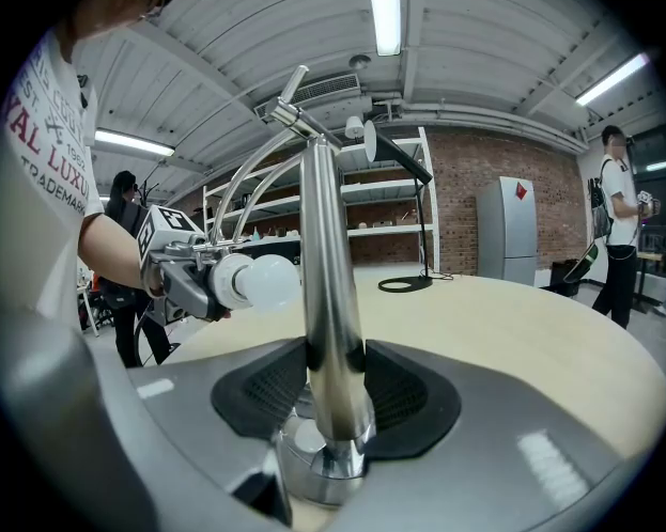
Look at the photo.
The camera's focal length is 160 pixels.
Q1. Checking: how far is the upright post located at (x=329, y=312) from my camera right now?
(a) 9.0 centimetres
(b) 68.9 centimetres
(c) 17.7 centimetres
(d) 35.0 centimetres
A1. a

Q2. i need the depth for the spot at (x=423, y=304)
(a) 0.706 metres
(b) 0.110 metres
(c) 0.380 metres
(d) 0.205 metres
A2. c

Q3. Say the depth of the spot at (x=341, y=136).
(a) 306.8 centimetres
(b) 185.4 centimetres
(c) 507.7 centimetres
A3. b

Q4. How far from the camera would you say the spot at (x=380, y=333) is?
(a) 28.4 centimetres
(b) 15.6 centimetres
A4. a

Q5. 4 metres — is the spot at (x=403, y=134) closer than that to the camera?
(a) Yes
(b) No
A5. a

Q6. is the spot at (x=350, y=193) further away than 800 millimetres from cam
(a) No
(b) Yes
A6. b

